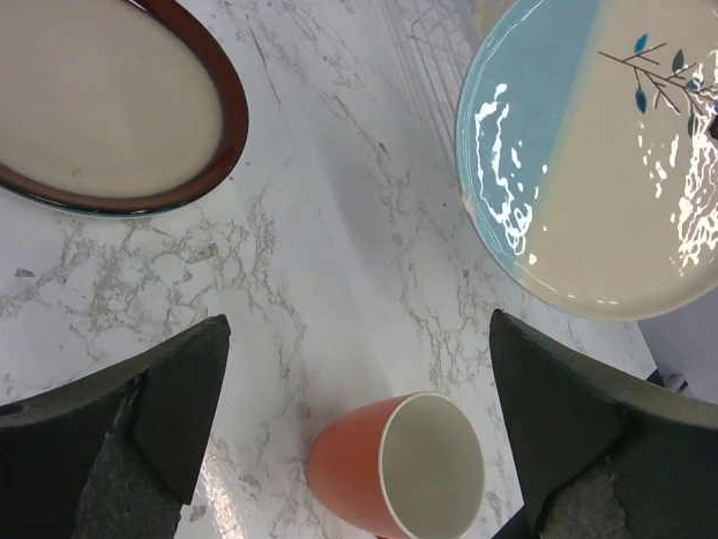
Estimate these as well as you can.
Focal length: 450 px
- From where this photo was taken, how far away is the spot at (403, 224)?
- 46.1 centimeters
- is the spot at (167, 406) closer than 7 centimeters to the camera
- no
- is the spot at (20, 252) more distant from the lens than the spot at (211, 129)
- no
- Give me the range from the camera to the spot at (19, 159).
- 25.8 centimeters
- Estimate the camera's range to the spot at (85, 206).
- 25.9 centimeters
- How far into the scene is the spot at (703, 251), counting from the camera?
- 28.5 centimeters
